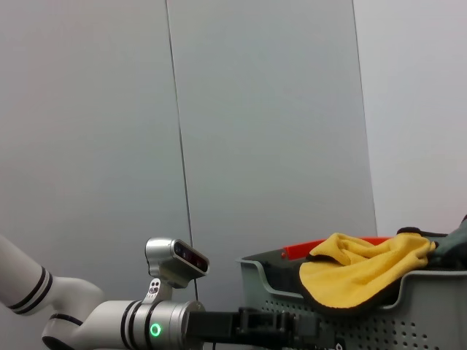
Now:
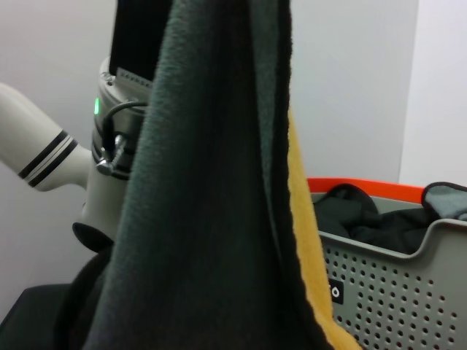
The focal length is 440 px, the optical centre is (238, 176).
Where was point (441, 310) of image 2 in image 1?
[426, 347]
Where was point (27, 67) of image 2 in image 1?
[37, 194]
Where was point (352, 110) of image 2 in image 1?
[323, 177]
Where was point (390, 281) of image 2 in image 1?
[382, 330]
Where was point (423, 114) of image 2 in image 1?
[384, 170]
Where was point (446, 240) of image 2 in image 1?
[417, 288]
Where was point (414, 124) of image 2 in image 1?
[378, 180]
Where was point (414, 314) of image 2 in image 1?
out of view
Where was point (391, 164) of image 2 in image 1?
[367, 218]
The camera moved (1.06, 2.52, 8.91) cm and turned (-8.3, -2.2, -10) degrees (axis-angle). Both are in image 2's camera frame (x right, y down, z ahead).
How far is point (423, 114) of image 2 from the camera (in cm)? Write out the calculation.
Same point in image 1: (384, 170)
Lens distortion: small
Without the rotation = (384, 170) rotated by (8.3, 2.2, 10) degrees = (409, 133)
Parallax in y = 133 − 114 = 19 px
Pixels from centre = 133 − 176 = -43 px
Depth = (focal length × move down − pixels from centre × move ahead) / parallax = (440 × 2.52 − (-43) × 8.91) / 19 = (1108.8 − (-383.13)) / 19 = 1491.93 / 19 = 78.5 cm
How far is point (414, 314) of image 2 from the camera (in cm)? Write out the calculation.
Same point in image 1: out of view, so can't triangulate
Depth ≈ 37.8 cm
